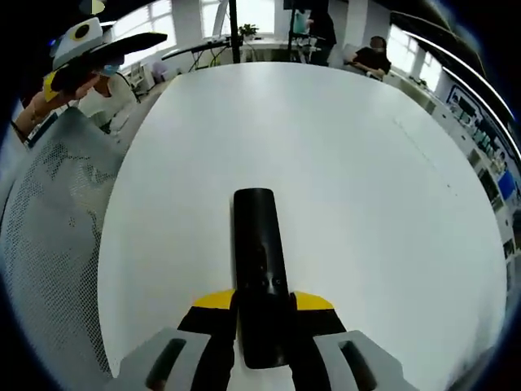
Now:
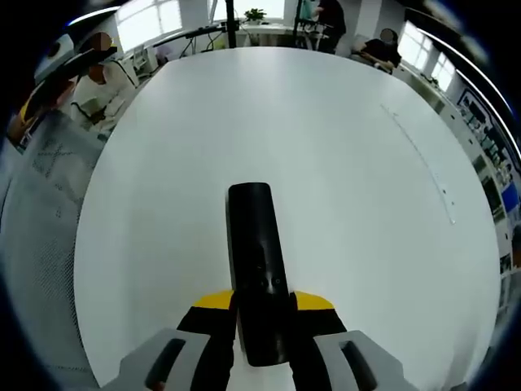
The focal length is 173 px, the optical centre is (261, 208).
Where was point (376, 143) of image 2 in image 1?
[393, 150]
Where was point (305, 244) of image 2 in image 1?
[365, 235]
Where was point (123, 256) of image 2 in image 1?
[177, 269]
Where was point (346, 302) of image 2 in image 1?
[400, 279]
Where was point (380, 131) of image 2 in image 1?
[393, 139]
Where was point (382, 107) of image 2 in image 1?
[388, 117]
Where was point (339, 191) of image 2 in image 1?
[377, 190]
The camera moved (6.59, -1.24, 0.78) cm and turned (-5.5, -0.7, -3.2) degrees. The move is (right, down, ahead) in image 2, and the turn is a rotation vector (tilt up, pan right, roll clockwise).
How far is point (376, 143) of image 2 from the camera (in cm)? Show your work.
In image 1: (393, 150)
Lens distortion: too large to triangulate
Estimated depth ≈ 20.2 cm
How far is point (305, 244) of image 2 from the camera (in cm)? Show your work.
In image 1: (365, 235)
Lens distortion: too large to triangulate
Estimated depth ≈ 14.1 cm
